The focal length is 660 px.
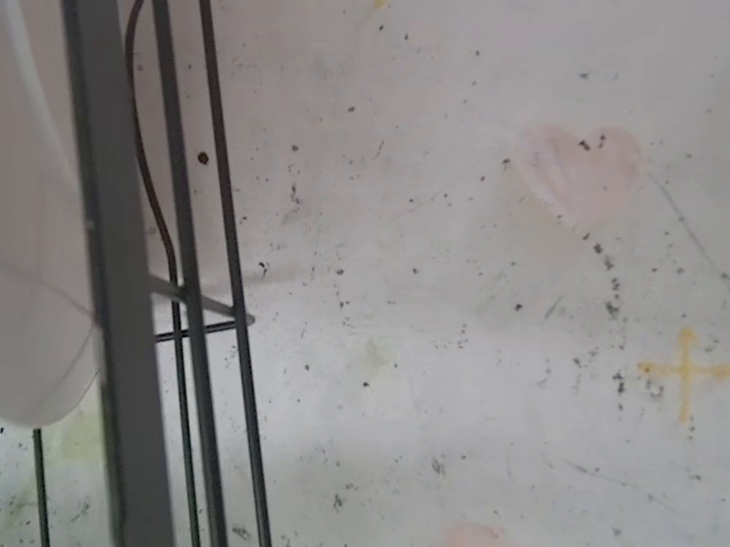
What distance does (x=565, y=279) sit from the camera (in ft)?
0.717

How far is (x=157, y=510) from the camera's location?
6.8 cm

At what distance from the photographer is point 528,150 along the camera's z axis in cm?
22.4

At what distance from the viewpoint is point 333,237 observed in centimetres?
22.6

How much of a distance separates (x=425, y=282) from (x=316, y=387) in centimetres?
4.9

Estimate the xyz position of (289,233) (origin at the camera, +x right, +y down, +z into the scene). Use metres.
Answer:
(-0.027, -0.012, 0.227)

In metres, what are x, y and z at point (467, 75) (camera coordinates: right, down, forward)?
(0.033, -0.061, 0.228)

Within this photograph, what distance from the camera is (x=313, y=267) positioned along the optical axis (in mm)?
225

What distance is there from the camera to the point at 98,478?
0.736 feet

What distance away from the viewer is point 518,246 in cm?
22.1

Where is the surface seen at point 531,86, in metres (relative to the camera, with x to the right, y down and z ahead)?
(0.053, -0.057, 0.226)

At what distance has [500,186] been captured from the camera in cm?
22.3

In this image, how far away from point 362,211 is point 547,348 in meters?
0.073

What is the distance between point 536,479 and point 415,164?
103 mm

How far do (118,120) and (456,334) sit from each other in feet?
0.535

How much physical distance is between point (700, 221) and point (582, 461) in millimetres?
78

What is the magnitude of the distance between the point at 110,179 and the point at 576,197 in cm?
18.0

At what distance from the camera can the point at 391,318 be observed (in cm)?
22.2
